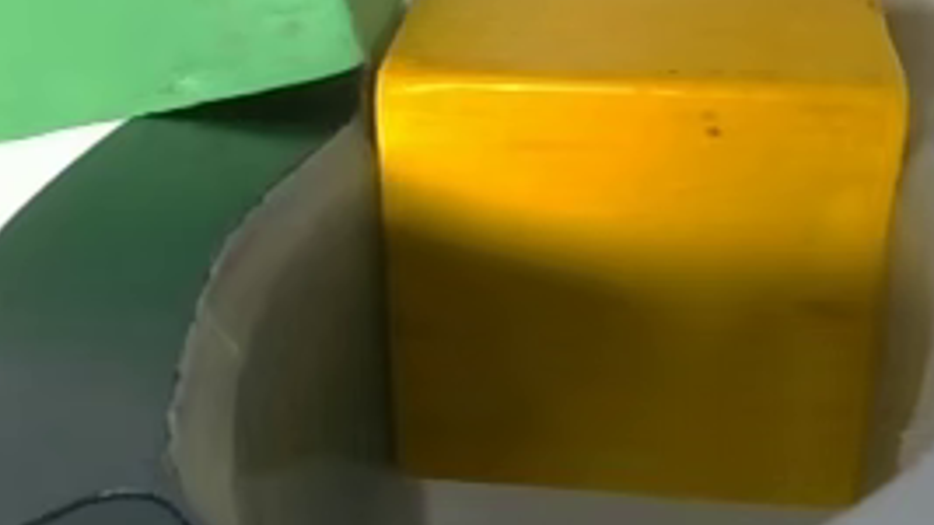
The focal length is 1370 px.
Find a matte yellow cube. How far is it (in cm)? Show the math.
Position in the image: (634, 120)
Endpoints: (384, 186), (886, 225)
Span in pixels = sqrt((886 - 384)^2 + (225 - 186)^2) = 504 px
True span ≈ 3.8 cm
Distance from the camera = focal length * true span / span in pixels = 1370 * 3.8 / 504 = 10.3 cm
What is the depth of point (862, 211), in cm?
10.1
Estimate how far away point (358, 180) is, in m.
0.11
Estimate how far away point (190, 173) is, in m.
0.10
